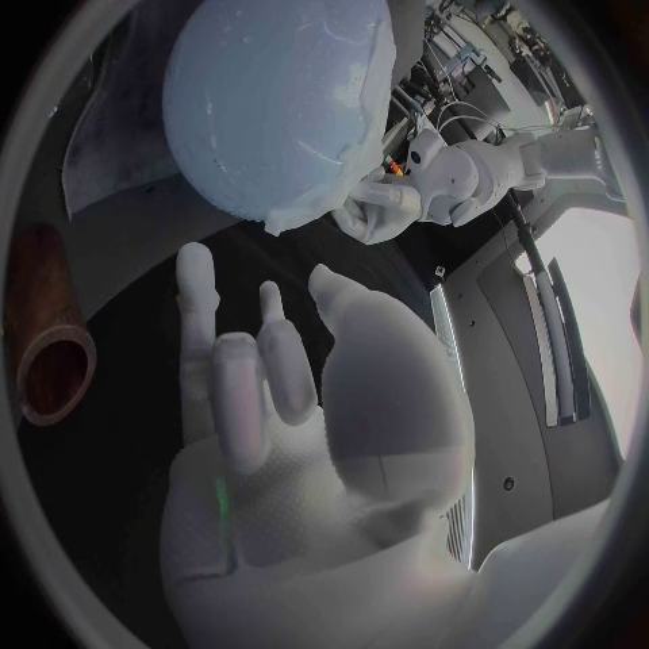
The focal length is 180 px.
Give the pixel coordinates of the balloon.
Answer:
(271, 110)

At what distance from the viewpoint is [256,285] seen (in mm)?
666

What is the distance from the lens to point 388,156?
1.378 metres

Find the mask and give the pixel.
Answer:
(338, 189)
